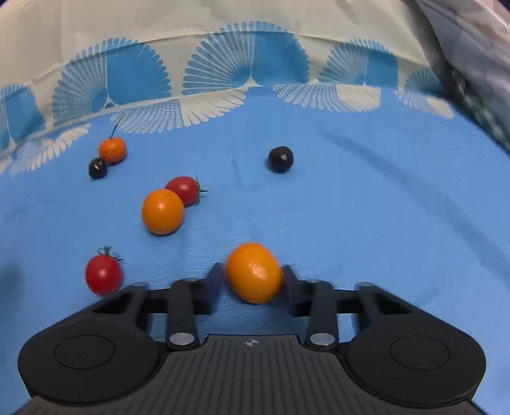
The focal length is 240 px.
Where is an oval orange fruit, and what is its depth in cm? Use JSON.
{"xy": [253, 272], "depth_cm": 12.4}
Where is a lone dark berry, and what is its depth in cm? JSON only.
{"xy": [280, 159], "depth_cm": 24.1}
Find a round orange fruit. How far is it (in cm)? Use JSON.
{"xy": [162, 211], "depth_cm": 18.2}
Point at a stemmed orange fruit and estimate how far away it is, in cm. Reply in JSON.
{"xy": [112, 149], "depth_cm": 26.0}
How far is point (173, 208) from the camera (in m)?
0.187
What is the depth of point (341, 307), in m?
0.089
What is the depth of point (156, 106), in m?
0.392
